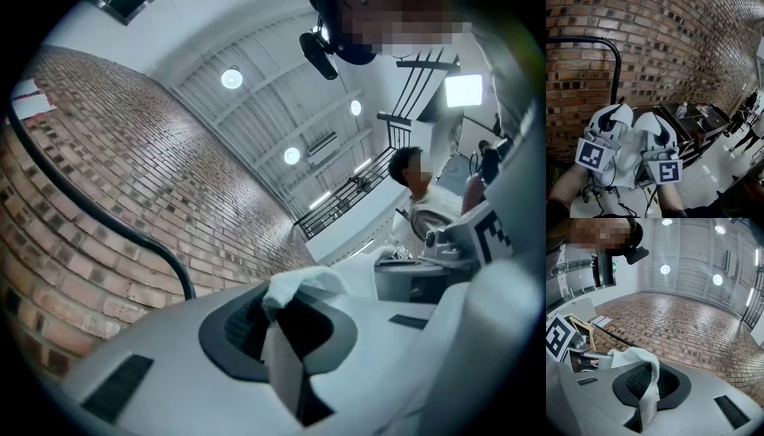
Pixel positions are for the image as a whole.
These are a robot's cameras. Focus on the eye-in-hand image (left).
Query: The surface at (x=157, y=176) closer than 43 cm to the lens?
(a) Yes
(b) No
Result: b
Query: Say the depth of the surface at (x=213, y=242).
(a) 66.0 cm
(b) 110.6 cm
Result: a
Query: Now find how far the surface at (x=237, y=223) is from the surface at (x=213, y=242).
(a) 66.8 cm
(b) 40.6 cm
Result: b
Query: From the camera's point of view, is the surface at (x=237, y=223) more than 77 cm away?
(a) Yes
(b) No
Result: a
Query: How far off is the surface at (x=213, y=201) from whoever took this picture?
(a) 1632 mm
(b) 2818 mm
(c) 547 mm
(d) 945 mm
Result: d
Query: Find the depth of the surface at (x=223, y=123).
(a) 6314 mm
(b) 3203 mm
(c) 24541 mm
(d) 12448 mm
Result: b
